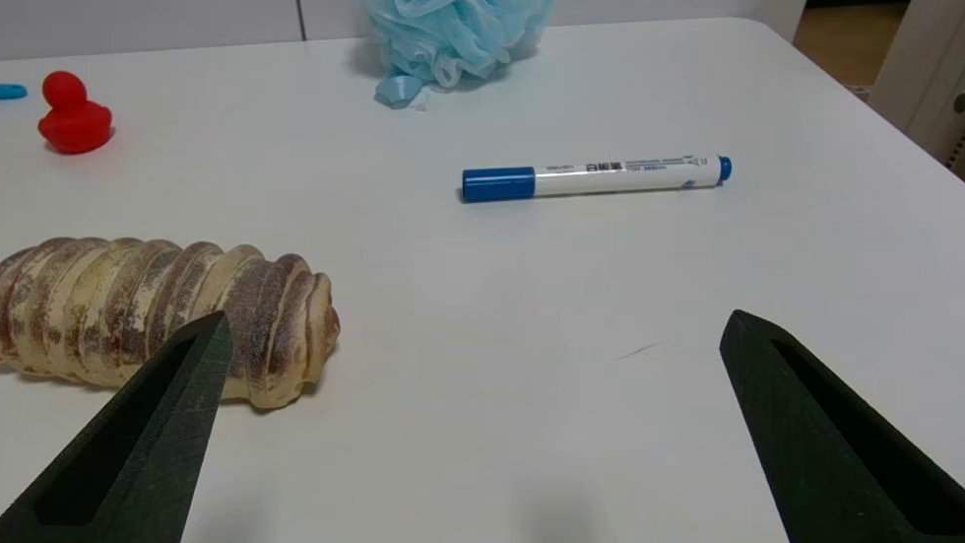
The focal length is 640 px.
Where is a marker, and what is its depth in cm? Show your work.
Location: (692, 170)
Edges: (461, 185), (731, 169)
Size in pixels = sqrt((731 - 461)**2 + (185 - 169)**2) = 270 px
True size ~ 15.0 cm
Distance from the camera = focal length * true size / size in pixels = 640 * 15.0 / 270 = 35.6 cm
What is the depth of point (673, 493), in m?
0.21
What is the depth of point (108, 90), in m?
0.52
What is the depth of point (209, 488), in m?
0.22
